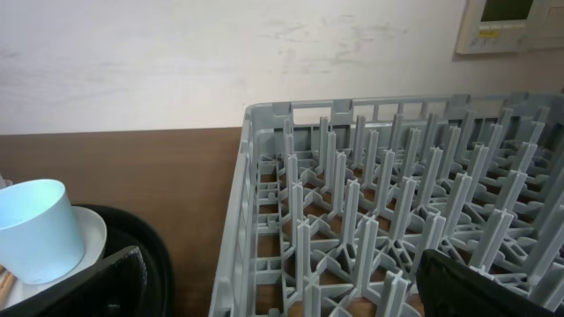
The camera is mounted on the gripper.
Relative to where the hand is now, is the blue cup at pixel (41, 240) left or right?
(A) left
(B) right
A
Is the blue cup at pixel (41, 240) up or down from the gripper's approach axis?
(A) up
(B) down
B
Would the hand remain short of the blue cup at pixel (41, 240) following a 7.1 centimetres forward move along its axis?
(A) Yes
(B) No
A
